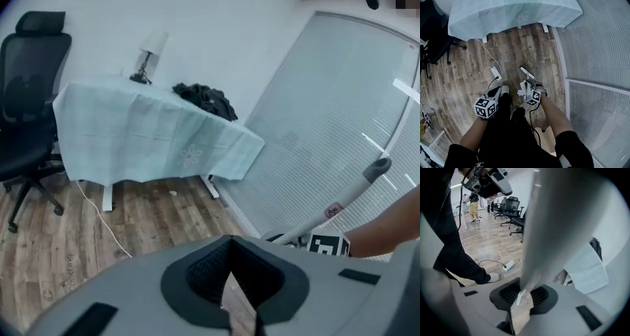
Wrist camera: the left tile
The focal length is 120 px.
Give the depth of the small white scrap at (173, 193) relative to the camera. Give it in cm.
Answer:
I'd say 111.5 centimetres.
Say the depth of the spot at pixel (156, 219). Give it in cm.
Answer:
Roughly 84.2 centimetres from the viewpoint.
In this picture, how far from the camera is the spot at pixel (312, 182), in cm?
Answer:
Roughly 68.7 centimetres.
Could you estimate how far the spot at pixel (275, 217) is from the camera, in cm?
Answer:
It's 89.9 centimetres away.
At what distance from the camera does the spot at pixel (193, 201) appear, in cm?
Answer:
The depth is 114.2 centimetres.
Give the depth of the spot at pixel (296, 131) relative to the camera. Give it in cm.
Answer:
I'd estimate 79.1 centimetres.
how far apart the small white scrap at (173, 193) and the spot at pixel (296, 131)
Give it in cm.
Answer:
About 118.2 centimetres.
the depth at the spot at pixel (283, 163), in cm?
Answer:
Depth: 87.3 centimetres.
